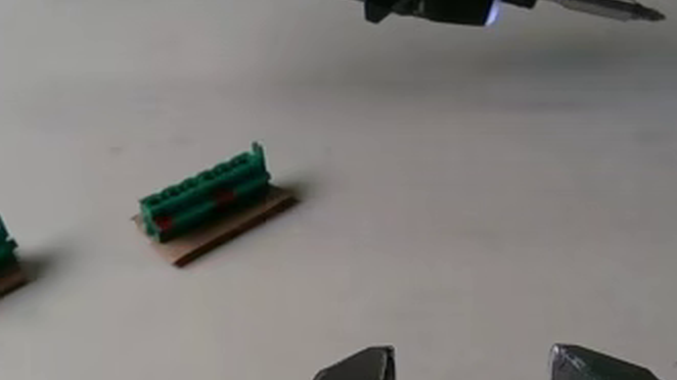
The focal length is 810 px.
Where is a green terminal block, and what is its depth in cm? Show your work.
Pixel: (236, 182)
Edges: (144, 226), (265, 166)
Apparent size = √((265 − 144)² + (226 − 166)²) = 135 px
True size ≈ 4.6 cm
Depth = focal length × true size ÷ apparent size = 810 × 4.6 ÷ 135 = 27.6 cm
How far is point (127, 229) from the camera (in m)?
0.28
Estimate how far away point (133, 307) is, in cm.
25.8
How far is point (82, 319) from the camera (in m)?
0.25
